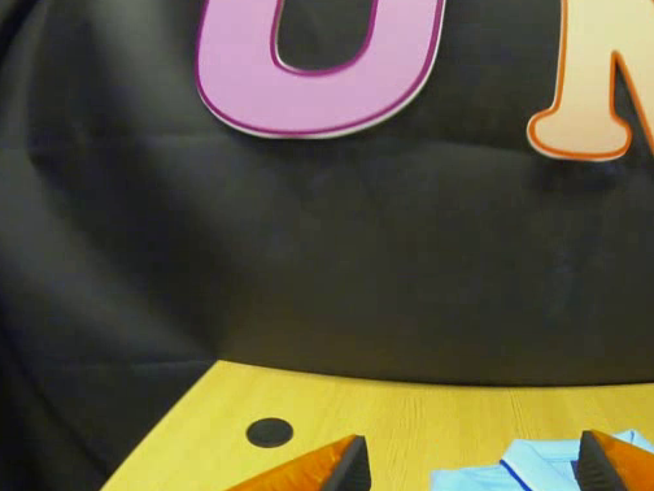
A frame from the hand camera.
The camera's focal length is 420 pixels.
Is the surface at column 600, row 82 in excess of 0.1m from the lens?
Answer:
yep
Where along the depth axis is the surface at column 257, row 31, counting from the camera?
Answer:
roughly 0.384m
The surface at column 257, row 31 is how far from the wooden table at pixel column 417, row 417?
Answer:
roughly 0.488m
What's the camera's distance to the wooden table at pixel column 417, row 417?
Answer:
roughly 0.396m
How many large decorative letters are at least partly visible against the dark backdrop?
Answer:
Two large decorative letters are partly visible.
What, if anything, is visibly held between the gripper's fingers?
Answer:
Nothing is visibly held.
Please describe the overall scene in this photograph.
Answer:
A light wooden surface with a dark round spot on it stands in front of a black backdrop. Parts of a purple letter and a cream letter with an orange outline appear at the top. Light blue fabric lies near the bottom edge, where two orange and dark grey gripper fingers also extend into view.
